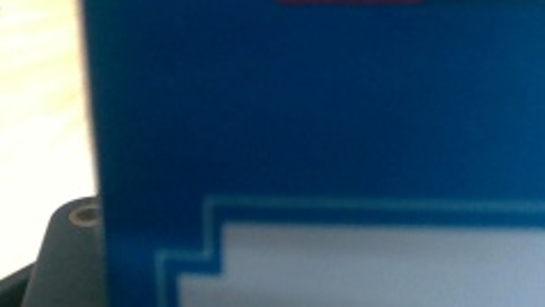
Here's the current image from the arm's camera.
* **the blue cover at [385, 117] camera depth:** 4.7 cm
* **the surface at [317, 97] camera depth:** 4.6 cm
* **the surface at [92, 278] camera depth:** 7.0 cm
* **the surface at [10, 101] camera depth:** 26.1 cm
